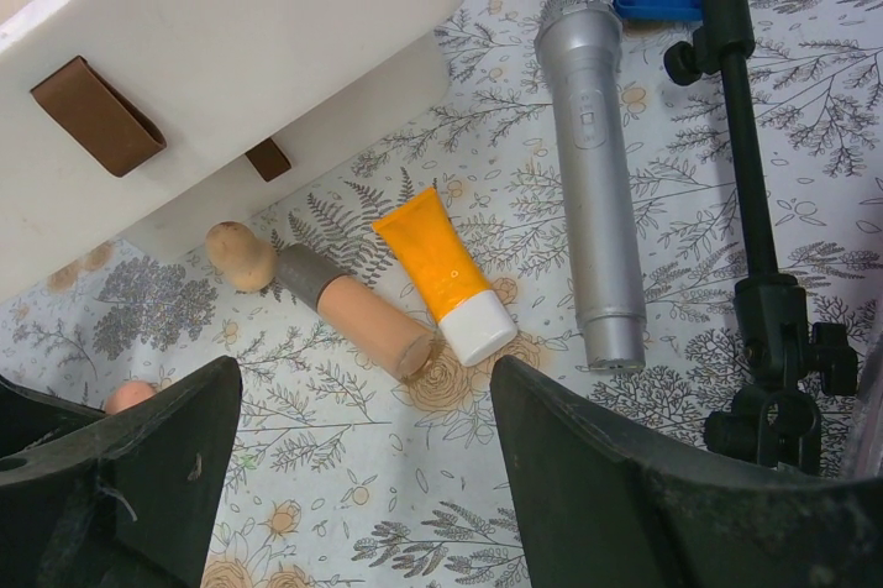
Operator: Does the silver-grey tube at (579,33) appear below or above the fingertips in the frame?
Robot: above
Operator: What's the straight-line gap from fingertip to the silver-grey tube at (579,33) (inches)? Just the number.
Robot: 10.1
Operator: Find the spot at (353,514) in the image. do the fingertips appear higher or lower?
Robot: higher
